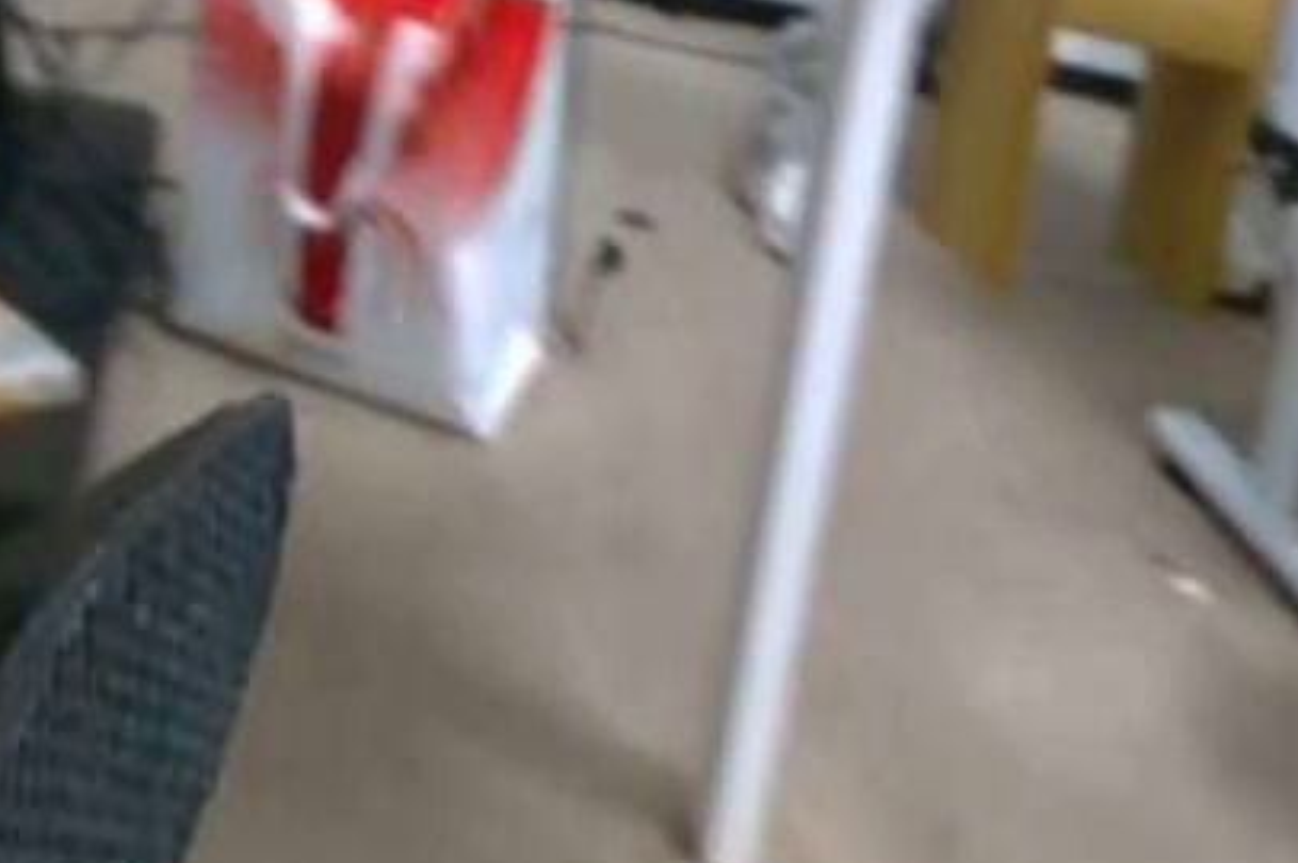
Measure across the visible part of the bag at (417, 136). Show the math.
Physical span ≈ 30.5 cm
Opposite edges: (189, 113), (561, 152)
Span in the image = √((561 - 189)² + (152 - 113)²) = 374 px
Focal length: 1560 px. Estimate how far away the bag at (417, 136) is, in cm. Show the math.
Distance from the camera = focal length × physical span / span in the image = 1560 × 30.5 / 374 = 127.2 cm
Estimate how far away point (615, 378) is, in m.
1.480
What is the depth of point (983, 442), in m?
1.580
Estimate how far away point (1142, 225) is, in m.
2.285
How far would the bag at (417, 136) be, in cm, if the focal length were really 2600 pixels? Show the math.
Distance from the camera = focal length × physical span / span in the image = 2600 × 30.5 / 374 = 212.0 cm
